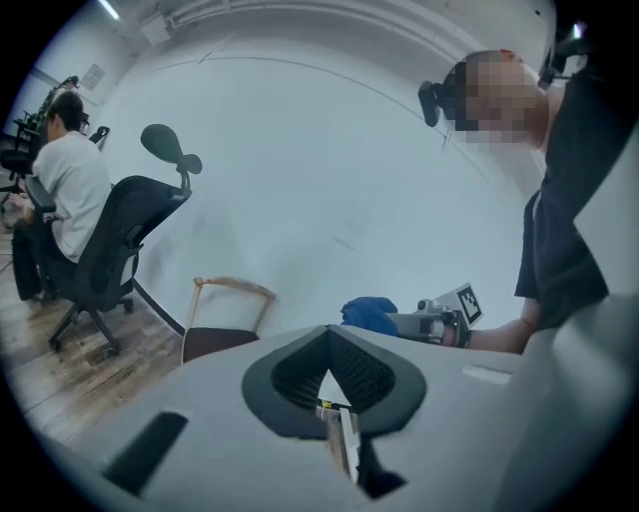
[request] Find the distance between point (295,174) and point (332,278).
[A] 14.2 inches
[B] 8.7 inches
[C] 38.4 inches
[D] 23.4 inches
[reply] [D] 23.4 inches
[request] Find the distance between point (367,140) and point (286,188).
[A] 14.2 inches
[B] 22.4 inches
[C] 35.4 inches
[D] 9.0 inches
[reply] [B] 22.4 inches
[request] Find the distance between point (441,306) and point (346,151).
[A] 18.8 inches
[B] 34.4 inches
[C] 10.3 inches
[reply] [B] 34.4 inches
[request] How much distance separates the camera from point (327,281)?
[A] 59.5 inches
[B] 30.9 inches
[reply] [B] 30.9 inches
[request] Estimate the camera's range to point (332,278).
[A] 127.6 inches
[B] 62.8 inches
[C] 30.9 inches
[reply] [C] 30.9 inches
[request] depth from camera for point (367,140)
[A] 18.9 inches
[B] 29.7 inches
[C] 46.4 inches
[D] 12.1 inches
[reply] [B] 29.7 inches
[request] the depth at point (441,306)?
[A] 19.3 inches
[B] 7.6 inches
[C] 12.1 inches
[reply] [B] 7.6 inches
[request] From this vantage point, how far off is point (286,188)?
[A] 7.8 inches
[B] 15.2 inches
[C] 29.6 inches
[reply] [C] 29.6 inches
